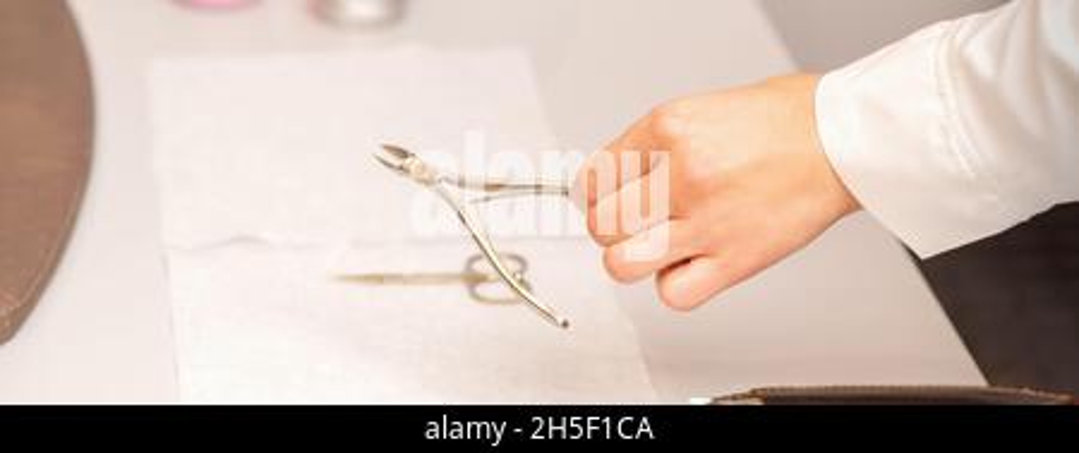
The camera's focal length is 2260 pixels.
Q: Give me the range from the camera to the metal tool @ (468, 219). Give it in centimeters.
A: 91.6 cm.
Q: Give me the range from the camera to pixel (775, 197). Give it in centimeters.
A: 84.3 cm.
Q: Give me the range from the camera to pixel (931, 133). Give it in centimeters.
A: 82.8 cm.
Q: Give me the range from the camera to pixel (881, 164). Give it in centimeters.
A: 83.8 cm.
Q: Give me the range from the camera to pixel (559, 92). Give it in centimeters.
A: 111.2 cm.
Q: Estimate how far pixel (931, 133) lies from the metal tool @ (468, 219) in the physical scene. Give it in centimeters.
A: 19.6 cm.
